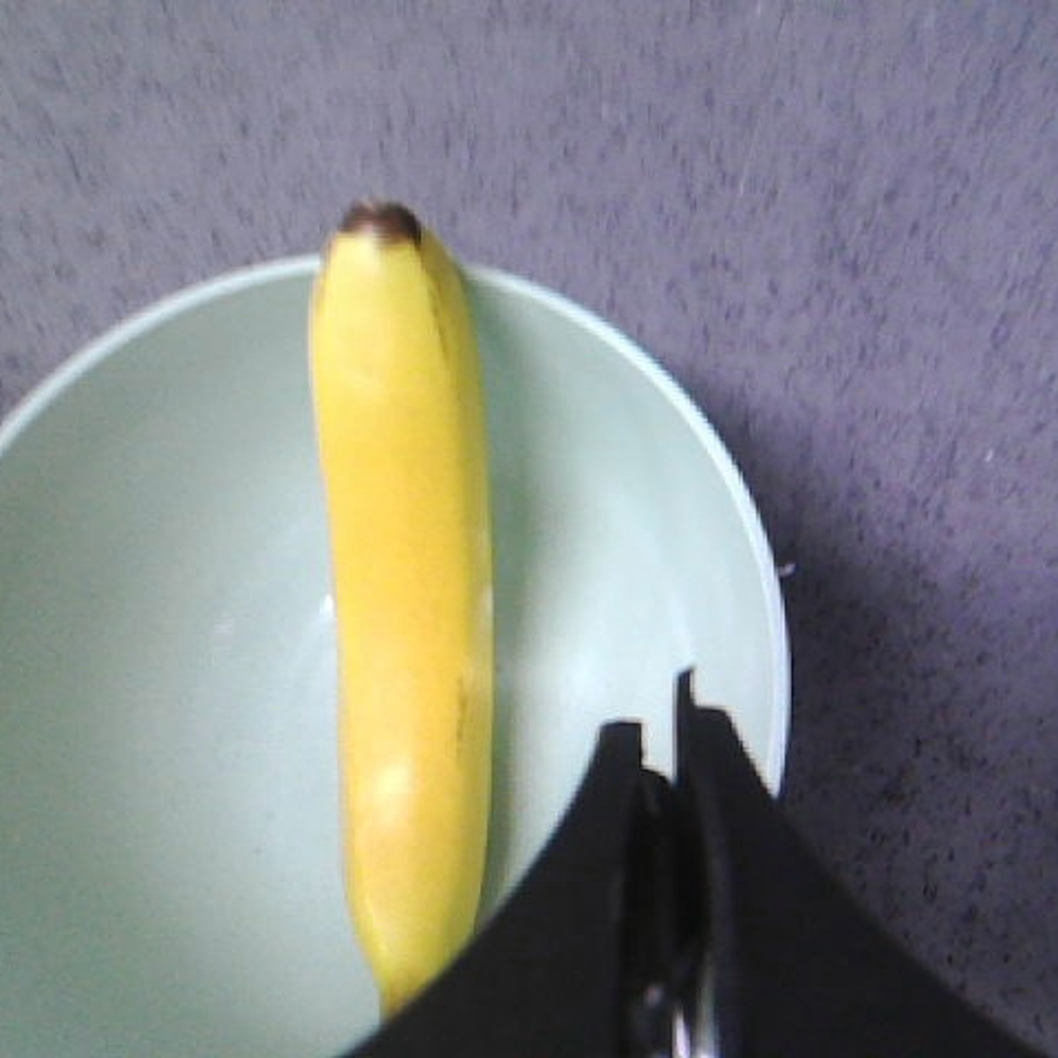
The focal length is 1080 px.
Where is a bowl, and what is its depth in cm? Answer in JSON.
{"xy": [148, 904], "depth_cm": 27.1}
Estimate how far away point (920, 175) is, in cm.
36.7
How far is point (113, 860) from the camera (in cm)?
27.2
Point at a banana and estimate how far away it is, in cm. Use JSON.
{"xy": [397, 380], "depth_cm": 23.7}
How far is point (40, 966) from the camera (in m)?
0.239
